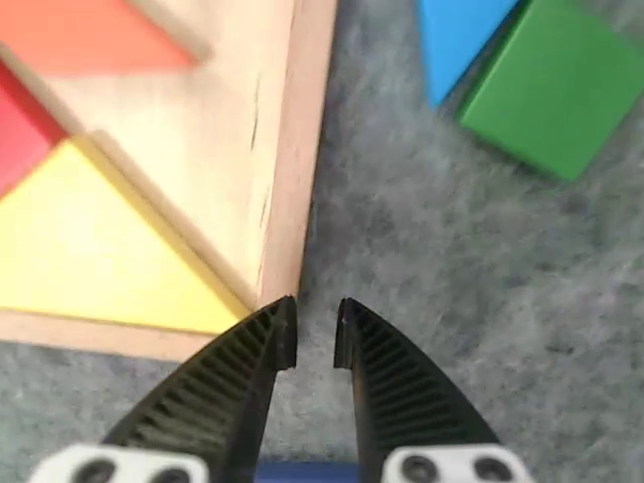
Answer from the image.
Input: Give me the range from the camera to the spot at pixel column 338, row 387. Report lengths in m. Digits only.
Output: 0.147
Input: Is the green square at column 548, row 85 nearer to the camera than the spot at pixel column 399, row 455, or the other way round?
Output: spot at pixel column 399, row 455
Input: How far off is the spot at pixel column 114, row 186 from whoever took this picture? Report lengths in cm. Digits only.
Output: 11.9
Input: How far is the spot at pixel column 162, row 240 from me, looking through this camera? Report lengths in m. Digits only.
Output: 0.122
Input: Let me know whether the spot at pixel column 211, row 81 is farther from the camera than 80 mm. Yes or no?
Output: Yes.
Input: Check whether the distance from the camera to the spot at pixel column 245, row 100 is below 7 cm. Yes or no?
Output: No.
